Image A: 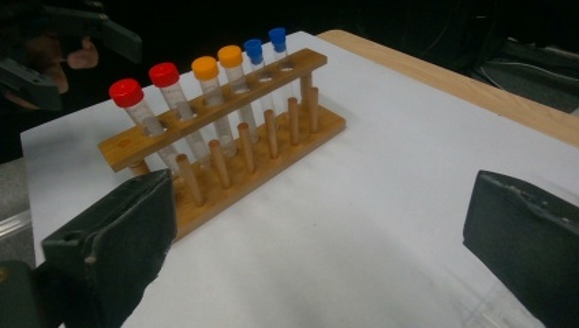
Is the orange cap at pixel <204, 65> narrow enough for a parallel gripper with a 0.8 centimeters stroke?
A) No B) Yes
A
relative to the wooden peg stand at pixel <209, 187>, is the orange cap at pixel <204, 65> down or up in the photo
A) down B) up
B
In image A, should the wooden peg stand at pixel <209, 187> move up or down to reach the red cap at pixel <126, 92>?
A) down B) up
B
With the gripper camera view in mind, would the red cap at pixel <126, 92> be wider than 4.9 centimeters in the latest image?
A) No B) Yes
A
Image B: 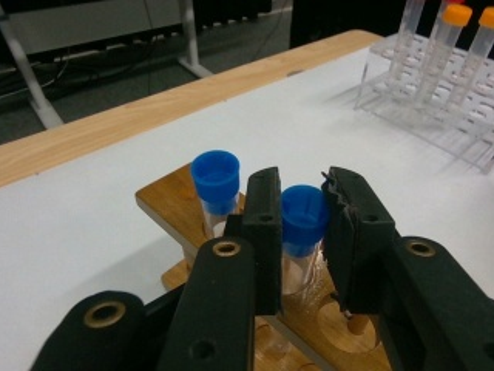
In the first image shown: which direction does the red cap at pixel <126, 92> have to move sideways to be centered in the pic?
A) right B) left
A
